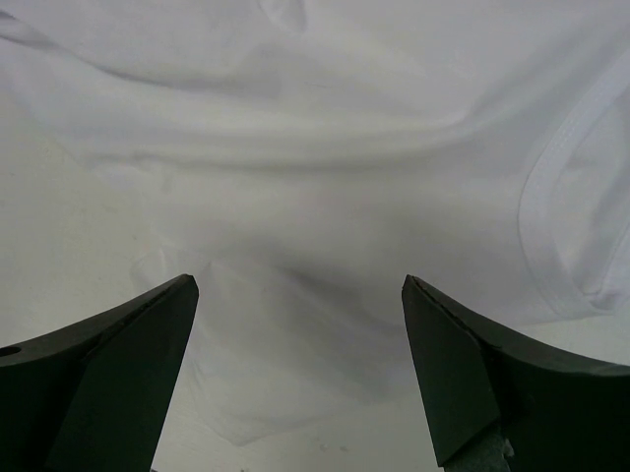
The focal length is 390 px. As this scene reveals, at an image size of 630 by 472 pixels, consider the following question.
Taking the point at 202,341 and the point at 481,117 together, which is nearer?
the point at 481,117

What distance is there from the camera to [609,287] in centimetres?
21.3

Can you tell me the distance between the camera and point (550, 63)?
0.618 feet

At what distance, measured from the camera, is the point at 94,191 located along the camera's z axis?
25.9cm

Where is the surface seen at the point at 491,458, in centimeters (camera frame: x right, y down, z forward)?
(3.6, 4.5, 7.9)

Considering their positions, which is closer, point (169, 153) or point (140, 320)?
point (140, 320)

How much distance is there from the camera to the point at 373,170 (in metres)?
0.22

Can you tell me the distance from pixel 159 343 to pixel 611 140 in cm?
22.7

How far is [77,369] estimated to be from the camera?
76mm

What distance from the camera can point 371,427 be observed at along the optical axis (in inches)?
10.62

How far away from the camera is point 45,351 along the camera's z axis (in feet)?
0.24

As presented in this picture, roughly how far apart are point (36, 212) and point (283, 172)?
18.6cm

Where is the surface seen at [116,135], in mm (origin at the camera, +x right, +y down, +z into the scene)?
(-126, -68, 243)

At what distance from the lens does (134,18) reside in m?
0.22

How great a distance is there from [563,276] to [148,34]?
0.901 feet

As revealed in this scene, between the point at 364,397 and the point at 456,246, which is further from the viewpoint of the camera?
the point at 364,397

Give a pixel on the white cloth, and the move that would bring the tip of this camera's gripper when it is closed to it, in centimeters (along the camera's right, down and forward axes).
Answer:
(315,147), offset (0.6, -7.1, 7.3)

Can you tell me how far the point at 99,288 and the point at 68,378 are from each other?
23.6 cm
